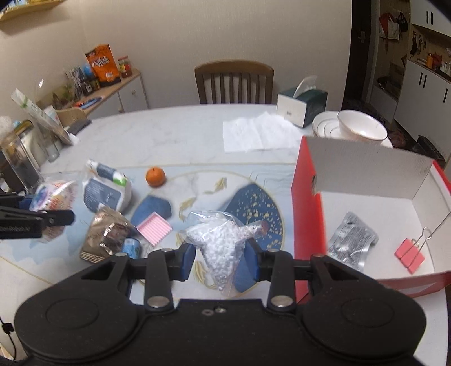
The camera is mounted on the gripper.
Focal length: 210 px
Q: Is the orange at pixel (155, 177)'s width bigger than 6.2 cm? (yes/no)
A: no
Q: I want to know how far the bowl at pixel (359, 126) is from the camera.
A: 37.1 cm
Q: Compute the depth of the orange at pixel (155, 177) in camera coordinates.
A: 37.2 cm
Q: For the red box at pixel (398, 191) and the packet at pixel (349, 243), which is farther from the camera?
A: the red box
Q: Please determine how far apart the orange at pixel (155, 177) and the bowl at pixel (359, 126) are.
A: 43.8 cm
